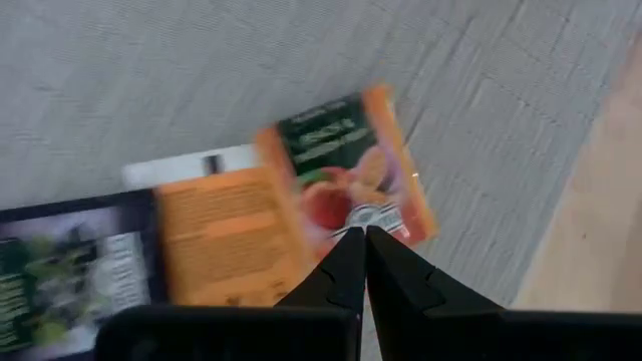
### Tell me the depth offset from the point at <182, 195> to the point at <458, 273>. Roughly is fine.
About 1 inch

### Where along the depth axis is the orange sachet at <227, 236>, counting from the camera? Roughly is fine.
About 6 inches

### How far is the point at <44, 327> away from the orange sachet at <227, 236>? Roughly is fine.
About 3 inches

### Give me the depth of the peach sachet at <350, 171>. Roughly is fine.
About 6 inches

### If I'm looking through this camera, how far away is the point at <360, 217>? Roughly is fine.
About 6 inches

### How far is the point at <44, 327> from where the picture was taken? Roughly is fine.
About 5 inches

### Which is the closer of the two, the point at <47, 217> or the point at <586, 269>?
The point at <47, 217>

